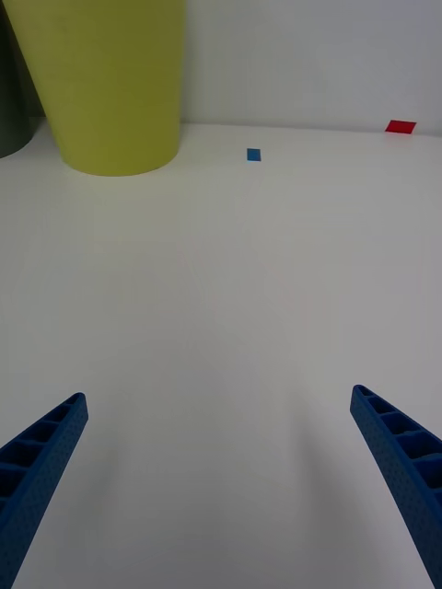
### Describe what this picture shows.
Two blue gripper fingers reach over a mostly empty white surface, with a yellow-green container and part of a dark object at the back left, and small blue and red marks near the back edge.

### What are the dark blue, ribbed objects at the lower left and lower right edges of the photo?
Gripper fingers

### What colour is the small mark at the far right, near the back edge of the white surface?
The small mark is red.

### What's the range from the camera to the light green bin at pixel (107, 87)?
38.2 cm

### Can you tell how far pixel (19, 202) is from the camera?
41.9 cm

